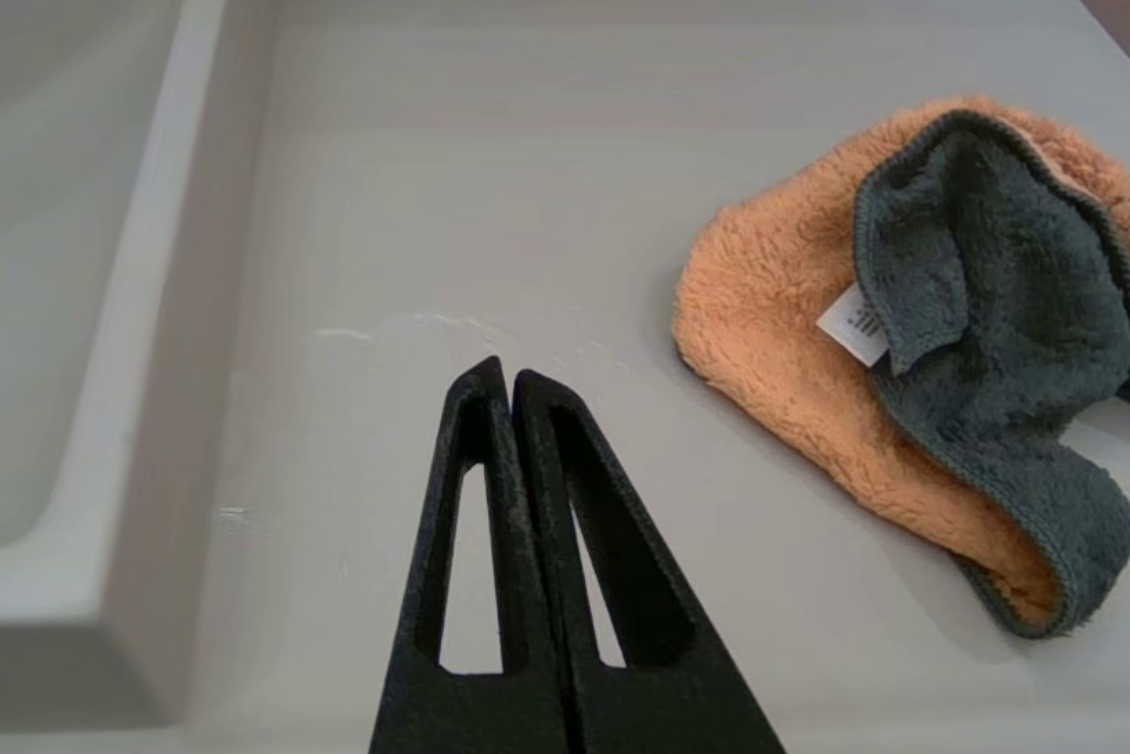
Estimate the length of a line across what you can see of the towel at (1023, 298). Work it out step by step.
Actual size ≈ 12.2 cm
Endpoints: (858, 500), (1127, 173)
Size in the image = √((1127 - 858)² + (500 - 173)²) = 423 px
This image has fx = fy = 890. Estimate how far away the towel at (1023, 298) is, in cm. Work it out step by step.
Depth = focal length × actual size / size in the image = 890 × 12.2 / 423 = 25.7 cm
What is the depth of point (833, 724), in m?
0.212
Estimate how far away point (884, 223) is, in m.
0.242
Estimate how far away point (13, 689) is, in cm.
19.8
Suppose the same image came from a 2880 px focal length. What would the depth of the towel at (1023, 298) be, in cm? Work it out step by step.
Depth = focal length × actual size / size in the image = 2880 × 12.2 / 423 = 83.1 cm
